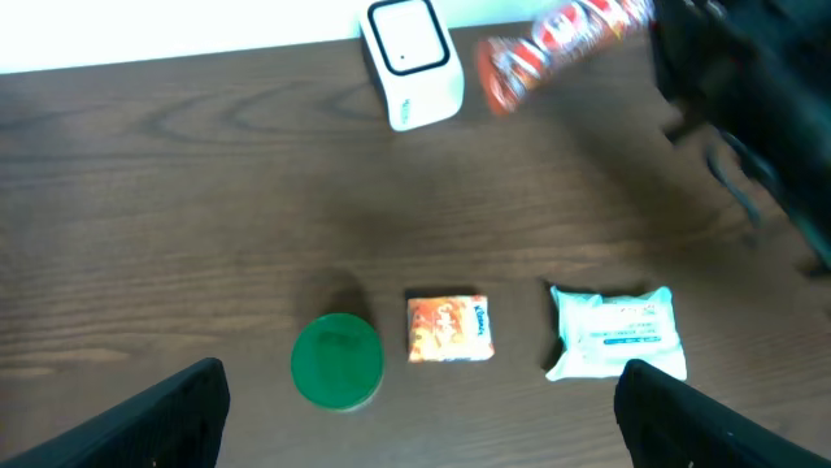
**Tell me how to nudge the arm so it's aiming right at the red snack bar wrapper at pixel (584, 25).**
4.2 inches right and 2.9 inches up.

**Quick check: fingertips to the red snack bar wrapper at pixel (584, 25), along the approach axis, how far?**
9.0 inches forward.

